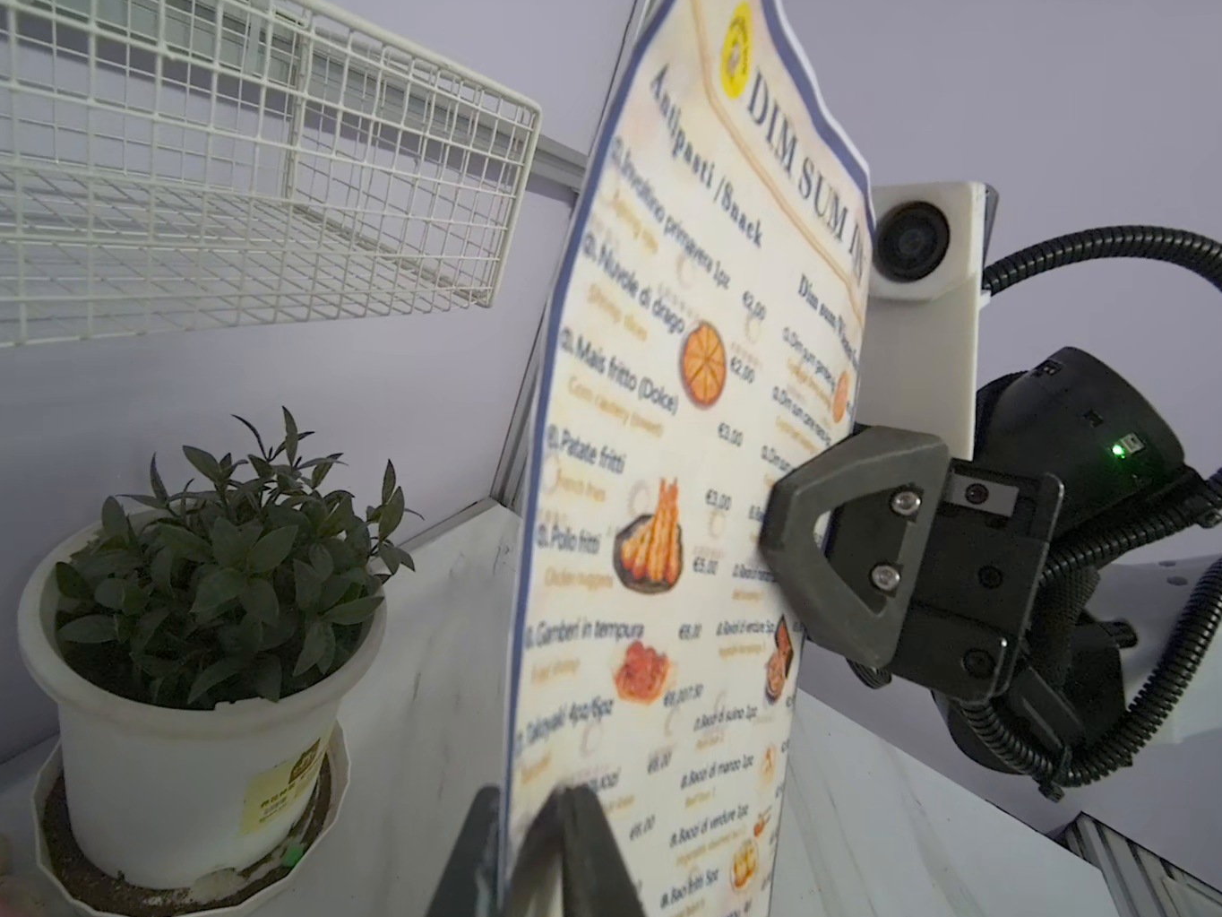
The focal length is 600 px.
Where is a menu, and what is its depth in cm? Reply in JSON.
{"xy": [705, 326], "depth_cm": 10.9}
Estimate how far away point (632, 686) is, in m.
0.107
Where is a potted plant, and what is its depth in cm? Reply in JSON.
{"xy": [257, 610], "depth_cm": 26.5}
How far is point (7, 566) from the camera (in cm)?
32.2
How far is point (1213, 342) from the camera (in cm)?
49.8
